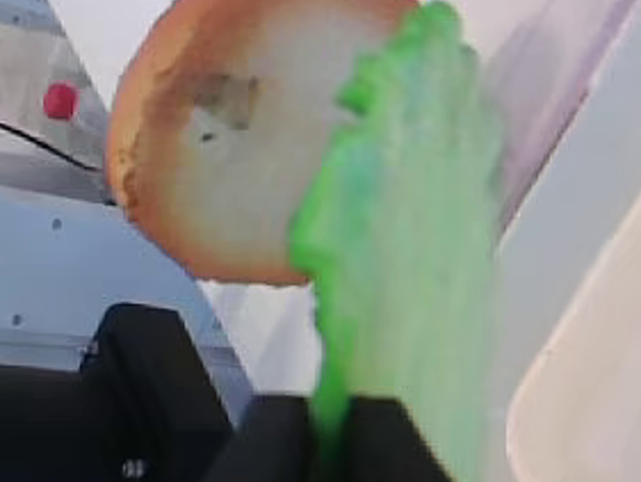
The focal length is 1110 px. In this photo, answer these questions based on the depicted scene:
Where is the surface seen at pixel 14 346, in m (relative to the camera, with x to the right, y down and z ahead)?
(-0.263, 0.090, 0.961)

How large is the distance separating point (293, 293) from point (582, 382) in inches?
5.37

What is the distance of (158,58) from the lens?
0.874 ft

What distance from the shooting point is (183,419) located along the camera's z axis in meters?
0.420

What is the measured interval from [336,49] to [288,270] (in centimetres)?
6.6

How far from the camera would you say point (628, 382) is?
26.0 cm

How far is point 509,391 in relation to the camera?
0.937ft

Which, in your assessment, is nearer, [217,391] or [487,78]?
[487,78]

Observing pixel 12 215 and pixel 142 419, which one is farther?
pixel 12 215

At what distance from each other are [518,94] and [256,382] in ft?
0.491

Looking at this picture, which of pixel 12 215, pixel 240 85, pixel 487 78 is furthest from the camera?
pixel 12 215

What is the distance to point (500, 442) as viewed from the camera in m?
0.286

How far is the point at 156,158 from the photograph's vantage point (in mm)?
275

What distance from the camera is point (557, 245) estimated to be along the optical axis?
0.878 feet

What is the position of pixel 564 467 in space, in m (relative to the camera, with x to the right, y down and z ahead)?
(0.060, 0.055, 0.272)

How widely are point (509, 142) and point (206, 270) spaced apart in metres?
0.090

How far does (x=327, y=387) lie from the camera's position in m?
0.116

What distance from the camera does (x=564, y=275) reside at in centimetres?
27.2

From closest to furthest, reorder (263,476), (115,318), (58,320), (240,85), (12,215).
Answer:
(263,476) → (240,85) → (115,318) → (12,215) → (58,320)

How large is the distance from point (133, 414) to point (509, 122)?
20.5 centimetres

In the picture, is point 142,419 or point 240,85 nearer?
point 240,85

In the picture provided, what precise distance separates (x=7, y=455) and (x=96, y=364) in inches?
2.66

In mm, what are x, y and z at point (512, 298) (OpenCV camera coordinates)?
(47, 14, 273)
